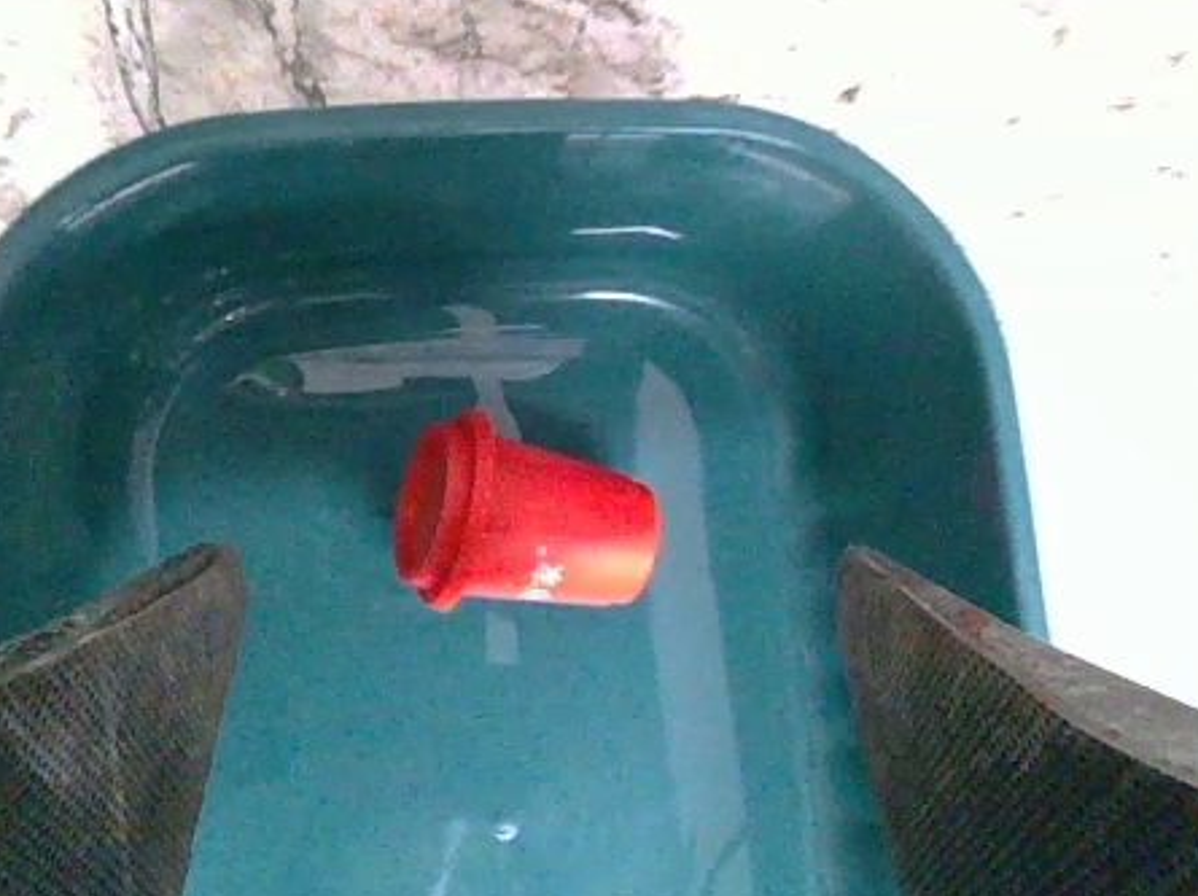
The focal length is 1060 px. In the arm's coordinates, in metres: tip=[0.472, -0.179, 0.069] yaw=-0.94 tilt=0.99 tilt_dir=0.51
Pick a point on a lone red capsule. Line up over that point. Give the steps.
Lone red capsule: pixel (526, 515)
Where the gripper would land: (476, 566)
Error right in the picture ≈ 0.009 m
Error up in the picture ≈ 0.009 m
Picture right, in the arm's axes = (cos(yaw), sin(yaw)) = (cos(-0.94), sin(-0.94)) = (0.590, -0.808)
Picture up, in the arm's axes = (-sin(yaw), cos(yaw)) = (0.808, 0.590)
Move = error right * picture right + error up * picture up = 0.009 * (0.590, -0.808) + 0.009 * (0.808, 0.590) = (0.013, -0.002) m
Goal = tip + move = (0.472, -0.179) + (0.013, -0.002) = (0.485, -0.181) m
Distance to move = sqrt(0.013^2 + (-0.002)^2) = 0.013 m
Lined up already (within 0.02 m)? 0.013 < 0.02, so yes
